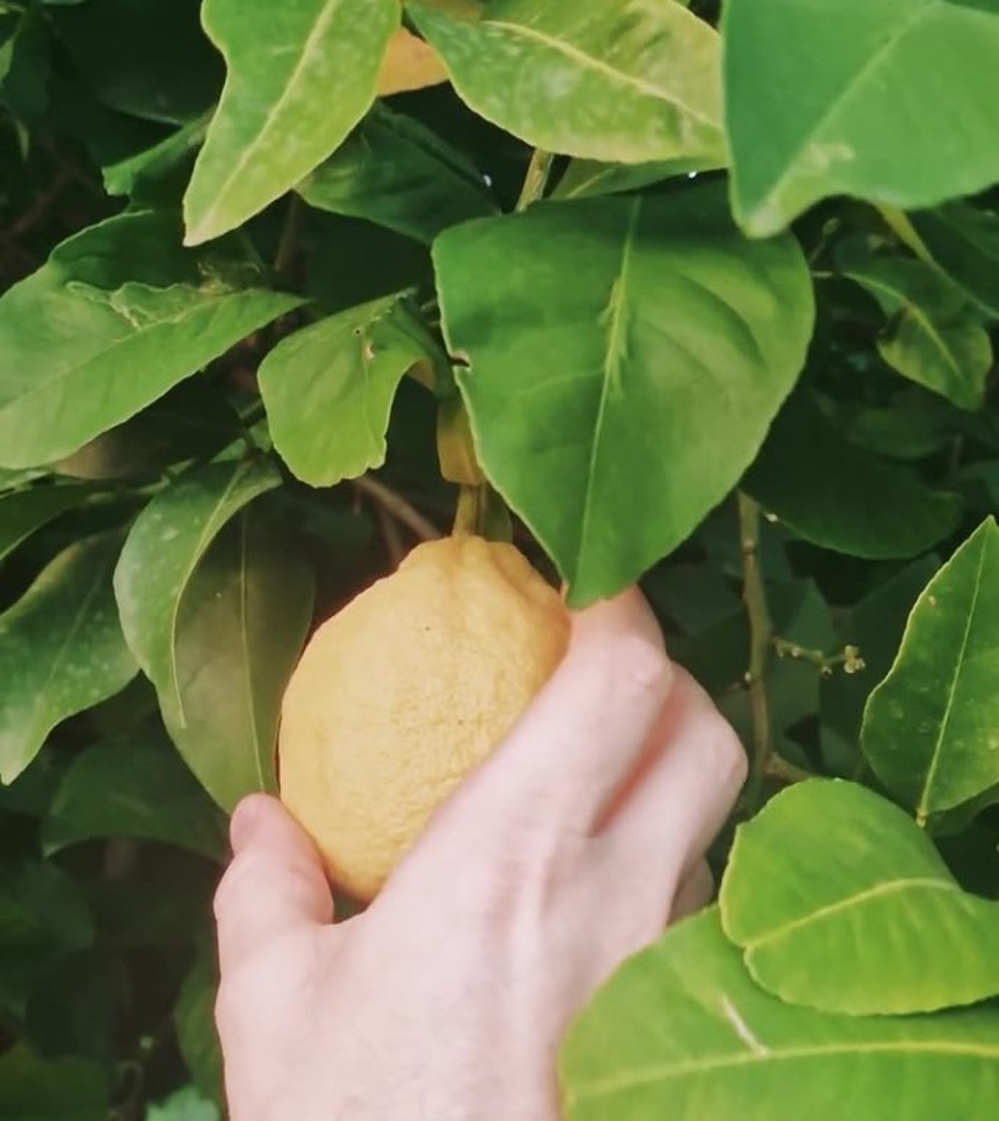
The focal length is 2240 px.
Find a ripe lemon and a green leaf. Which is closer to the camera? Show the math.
Ripe lemon: at (411, 696), depth ≈ 50.3 cm
Green leaf: at (621, 365), depth ≈ 44.8 cm
Comparison: 44.8 < 50.3
Answer: green leaf
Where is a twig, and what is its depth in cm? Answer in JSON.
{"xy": [757, 642], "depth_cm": 60.3}
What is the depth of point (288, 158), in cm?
45.0
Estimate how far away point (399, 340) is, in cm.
48.8
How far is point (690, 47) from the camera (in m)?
0.455
